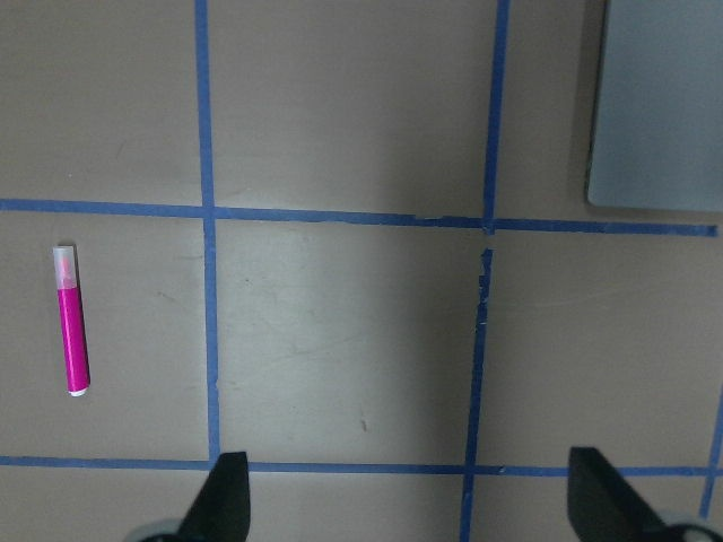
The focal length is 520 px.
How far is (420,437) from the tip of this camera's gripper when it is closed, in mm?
351

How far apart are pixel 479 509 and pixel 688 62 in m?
0.440

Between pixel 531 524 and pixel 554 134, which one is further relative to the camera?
pixel 531 524

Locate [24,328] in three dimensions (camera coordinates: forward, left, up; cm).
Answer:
(45.9, 29.9, -4.8)

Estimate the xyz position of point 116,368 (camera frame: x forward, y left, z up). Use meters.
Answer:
(0.470, 0.222, -0.086)

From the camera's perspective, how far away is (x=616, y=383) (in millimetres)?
490

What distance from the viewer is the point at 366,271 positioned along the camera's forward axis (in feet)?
1.505

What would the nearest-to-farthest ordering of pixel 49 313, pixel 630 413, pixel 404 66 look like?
pixel 404 66, pixel 49 313, pixel 630 413

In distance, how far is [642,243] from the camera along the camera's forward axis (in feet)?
1.517

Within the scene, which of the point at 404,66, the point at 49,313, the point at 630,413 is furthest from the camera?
the point at 630,413

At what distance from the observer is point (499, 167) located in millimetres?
444

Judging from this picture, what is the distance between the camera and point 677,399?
496mm

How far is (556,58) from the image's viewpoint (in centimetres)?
42.6

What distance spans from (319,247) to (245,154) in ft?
0.324

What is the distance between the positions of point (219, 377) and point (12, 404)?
18.9cm

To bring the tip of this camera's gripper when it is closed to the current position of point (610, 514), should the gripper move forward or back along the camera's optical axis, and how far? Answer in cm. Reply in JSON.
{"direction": "back", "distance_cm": 4.1}

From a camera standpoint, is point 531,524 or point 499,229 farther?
point 531,524

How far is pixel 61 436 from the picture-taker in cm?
48.1

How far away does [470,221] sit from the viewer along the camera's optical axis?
45.3 centimetres

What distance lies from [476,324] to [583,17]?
0.269 meters

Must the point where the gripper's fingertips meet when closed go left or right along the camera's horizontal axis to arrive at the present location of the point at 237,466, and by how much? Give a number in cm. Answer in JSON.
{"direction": "left", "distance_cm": 4.5}

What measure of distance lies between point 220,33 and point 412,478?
0.428 m

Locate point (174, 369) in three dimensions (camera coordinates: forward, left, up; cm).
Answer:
(47.1, 17.1, -8.7)

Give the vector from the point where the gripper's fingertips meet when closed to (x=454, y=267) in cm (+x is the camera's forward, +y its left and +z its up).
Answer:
(30.0, -6.7, 6.3)

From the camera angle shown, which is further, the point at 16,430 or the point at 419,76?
the point at 16,430

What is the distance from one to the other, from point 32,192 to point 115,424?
0.709 feet

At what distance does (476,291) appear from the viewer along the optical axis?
46.6 cm
